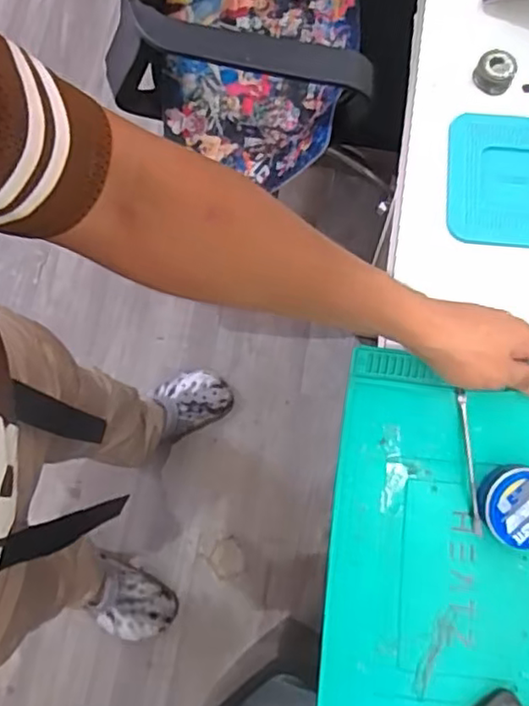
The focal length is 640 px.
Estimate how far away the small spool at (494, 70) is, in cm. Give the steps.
Opposite edges: (505, 51), (484, 93)
Real span: about 4.9 cm
Apparent span = sqrt((505 - 484)^2 + (93 - 51)^2) = 47 px
Depth = focal length * real span / apparent span = 640 * 4.9 / 47 = 66.7 cm
